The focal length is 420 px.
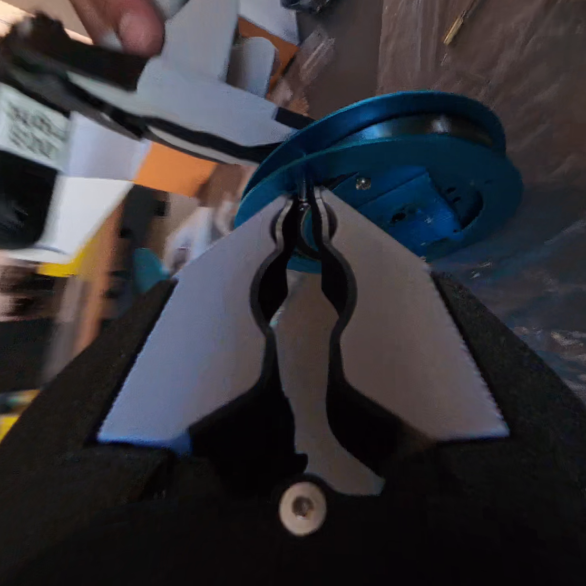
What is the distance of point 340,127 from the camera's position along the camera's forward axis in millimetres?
133

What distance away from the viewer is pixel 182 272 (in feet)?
0.32

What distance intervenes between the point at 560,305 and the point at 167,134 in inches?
7.38

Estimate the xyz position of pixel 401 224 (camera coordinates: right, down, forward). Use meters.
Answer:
(0.046, -0.031, 0.173)

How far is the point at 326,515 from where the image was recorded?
56 mm

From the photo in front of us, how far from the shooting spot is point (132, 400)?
0.238ft

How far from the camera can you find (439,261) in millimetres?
222

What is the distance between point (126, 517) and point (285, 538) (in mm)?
19

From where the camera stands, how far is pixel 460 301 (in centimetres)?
8.8

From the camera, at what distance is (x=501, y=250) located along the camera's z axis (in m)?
0.19

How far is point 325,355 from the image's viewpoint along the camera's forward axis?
29.5 cm

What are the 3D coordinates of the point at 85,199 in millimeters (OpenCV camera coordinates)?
(-289, -139, 594)

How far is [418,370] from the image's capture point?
7.6 centimetres

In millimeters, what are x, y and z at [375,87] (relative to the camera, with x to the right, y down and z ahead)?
(61, -151, 286)
